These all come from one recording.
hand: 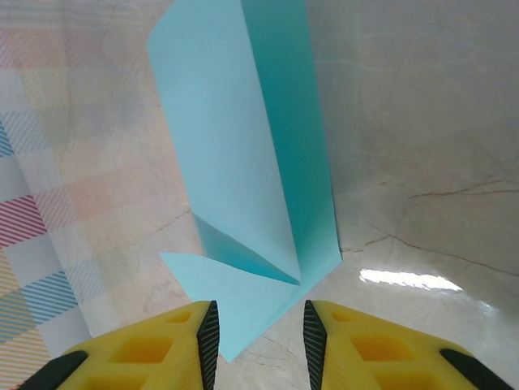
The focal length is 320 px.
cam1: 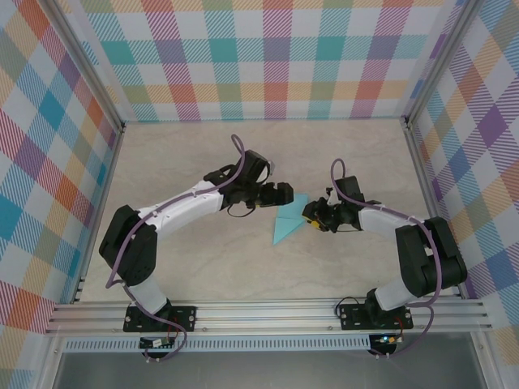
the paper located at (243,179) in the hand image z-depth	0.12 meters
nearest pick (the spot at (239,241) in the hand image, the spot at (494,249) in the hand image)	the spot at (494,249) in the hand image
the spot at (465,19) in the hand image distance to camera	0.07 meters
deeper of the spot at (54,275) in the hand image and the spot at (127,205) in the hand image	the spot at (54,275) in the hand image
